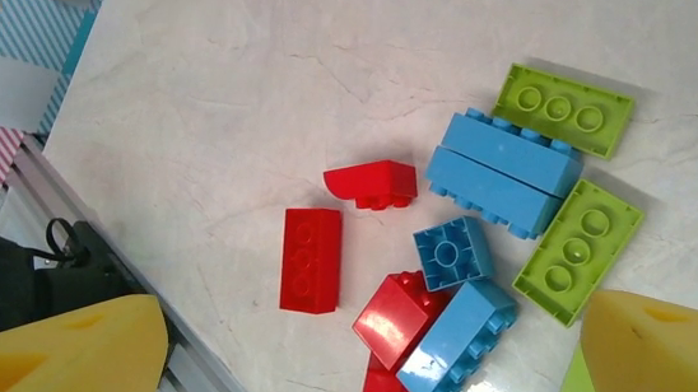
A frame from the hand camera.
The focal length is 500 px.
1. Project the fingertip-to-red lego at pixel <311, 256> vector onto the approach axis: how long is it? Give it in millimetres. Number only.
178
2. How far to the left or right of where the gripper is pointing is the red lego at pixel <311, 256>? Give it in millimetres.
left 35
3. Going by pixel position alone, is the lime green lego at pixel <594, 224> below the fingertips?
no
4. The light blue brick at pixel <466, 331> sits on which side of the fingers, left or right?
right
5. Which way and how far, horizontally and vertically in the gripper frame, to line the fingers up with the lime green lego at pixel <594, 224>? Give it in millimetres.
right 107, down 71
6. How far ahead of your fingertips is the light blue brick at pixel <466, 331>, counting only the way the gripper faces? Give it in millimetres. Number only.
103
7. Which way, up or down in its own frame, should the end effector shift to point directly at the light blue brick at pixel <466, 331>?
down
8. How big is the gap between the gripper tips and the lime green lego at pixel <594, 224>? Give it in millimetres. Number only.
178
